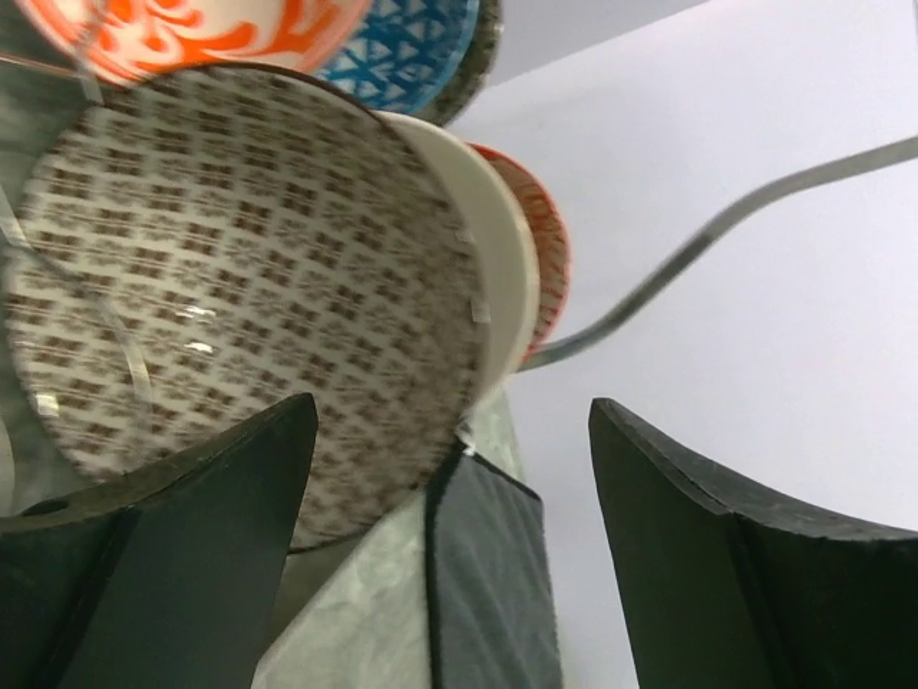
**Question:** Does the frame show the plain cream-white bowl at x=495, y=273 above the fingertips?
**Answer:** Yes.

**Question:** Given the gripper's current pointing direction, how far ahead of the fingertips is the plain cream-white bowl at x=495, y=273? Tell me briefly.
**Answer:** 6.0 centimeters.

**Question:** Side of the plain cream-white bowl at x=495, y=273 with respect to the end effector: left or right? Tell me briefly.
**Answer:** That's right.

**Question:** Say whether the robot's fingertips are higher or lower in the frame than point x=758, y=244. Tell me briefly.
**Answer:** In the frame, the robot's fingertips appear lower than point x=758, y=244.

